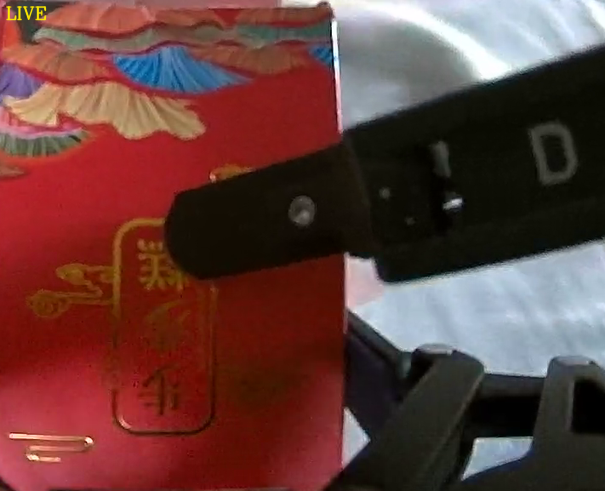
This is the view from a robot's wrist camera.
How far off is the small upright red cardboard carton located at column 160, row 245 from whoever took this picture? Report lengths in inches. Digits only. 5.0
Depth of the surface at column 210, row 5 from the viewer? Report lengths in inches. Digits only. 5.7
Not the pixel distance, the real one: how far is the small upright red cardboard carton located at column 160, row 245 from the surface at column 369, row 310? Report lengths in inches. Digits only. 4.7
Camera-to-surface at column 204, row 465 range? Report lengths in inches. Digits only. 5.0
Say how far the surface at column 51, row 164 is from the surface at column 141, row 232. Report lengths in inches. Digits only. 0.9
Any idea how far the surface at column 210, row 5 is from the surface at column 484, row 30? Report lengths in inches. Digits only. 6.5
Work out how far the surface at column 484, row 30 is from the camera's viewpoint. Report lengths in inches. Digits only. 10.5
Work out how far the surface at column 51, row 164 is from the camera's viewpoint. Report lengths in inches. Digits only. 4.8
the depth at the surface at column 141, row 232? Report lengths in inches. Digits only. 5.0
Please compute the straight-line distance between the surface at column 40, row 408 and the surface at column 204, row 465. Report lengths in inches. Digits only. 1.4
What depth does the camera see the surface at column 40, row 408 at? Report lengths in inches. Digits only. 4.6
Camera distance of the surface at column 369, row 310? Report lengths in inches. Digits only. 9.1
